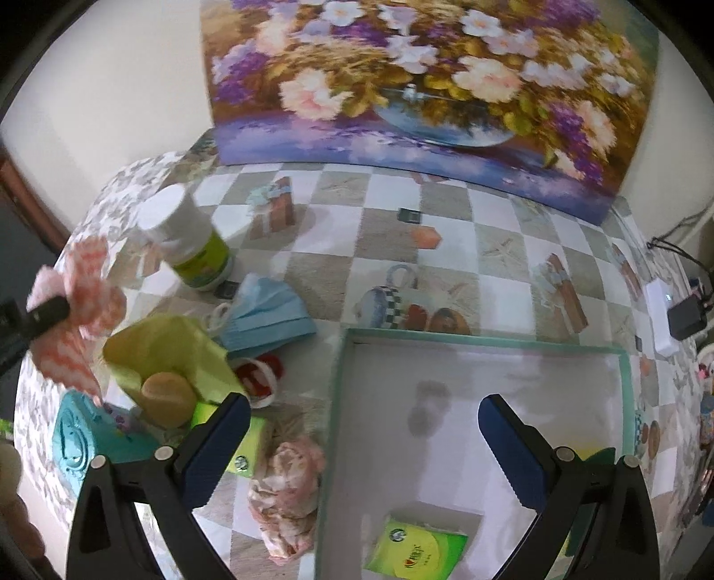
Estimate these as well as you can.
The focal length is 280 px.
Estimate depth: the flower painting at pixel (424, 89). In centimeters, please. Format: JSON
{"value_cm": 22.1}
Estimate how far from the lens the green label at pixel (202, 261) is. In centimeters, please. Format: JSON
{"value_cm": 20.5}
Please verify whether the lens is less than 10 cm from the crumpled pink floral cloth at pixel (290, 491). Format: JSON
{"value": false}
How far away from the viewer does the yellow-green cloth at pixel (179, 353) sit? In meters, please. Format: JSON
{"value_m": 0.184}
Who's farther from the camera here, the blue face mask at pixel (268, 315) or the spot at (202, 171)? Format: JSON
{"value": "spot at (202, 171)"}
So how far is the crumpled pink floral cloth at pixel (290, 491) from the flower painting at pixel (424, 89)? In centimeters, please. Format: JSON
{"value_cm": 38.5}
